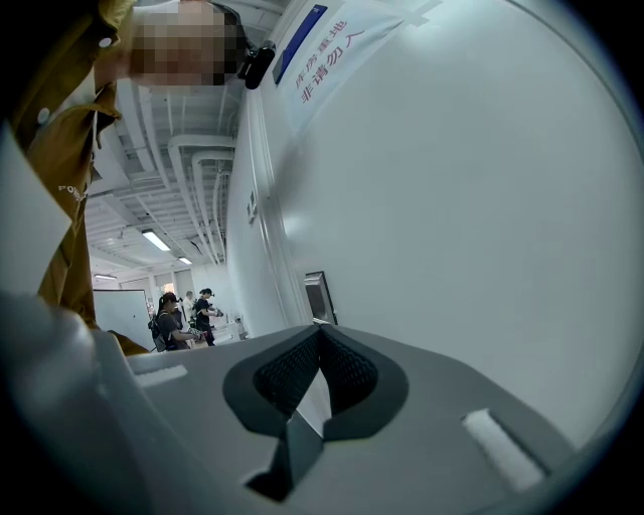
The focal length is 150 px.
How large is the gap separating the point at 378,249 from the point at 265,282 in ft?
1.88

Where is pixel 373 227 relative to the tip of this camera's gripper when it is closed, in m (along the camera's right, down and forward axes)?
(0.069, -0.086, 0.070)

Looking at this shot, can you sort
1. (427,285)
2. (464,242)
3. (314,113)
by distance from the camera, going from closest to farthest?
(464,242) < (427,285) < (314,113)

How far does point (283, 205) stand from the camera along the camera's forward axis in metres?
0.37

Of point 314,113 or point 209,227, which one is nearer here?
point 314,113

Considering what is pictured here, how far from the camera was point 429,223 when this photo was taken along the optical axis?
124mm

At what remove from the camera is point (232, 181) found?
1.10m

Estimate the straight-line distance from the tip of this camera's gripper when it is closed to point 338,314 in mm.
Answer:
169

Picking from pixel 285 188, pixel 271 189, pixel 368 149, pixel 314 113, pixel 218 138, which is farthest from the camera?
pixel 218 138

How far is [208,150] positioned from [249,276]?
1.07 m

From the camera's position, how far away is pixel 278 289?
0.44m

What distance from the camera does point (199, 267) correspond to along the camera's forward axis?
3802 millimetres

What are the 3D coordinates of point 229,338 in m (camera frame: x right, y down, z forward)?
(-1.882, 1.703, 2.586)

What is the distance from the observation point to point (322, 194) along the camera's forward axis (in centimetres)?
24.3

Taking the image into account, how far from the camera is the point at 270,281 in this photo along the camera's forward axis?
568 mm

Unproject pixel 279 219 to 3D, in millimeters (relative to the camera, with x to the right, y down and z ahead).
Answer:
(-117, -95, 398)

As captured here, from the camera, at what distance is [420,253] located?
0.448 feet

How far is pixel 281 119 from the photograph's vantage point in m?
0.32

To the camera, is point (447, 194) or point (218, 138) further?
point (218, 138)

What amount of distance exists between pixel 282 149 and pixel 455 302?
443mm

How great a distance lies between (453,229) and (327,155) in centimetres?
20.2

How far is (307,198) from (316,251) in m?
0.10

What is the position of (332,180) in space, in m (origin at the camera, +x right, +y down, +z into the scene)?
(0.015, -0.113, 0.217)

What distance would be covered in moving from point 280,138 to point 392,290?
0.43 metres

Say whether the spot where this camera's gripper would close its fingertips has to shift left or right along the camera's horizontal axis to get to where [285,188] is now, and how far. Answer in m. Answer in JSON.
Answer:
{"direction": "left", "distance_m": 0.084}

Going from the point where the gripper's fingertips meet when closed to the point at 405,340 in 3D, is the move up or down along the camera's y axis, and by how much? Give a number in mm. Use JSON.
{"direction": "down", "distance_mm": 54}
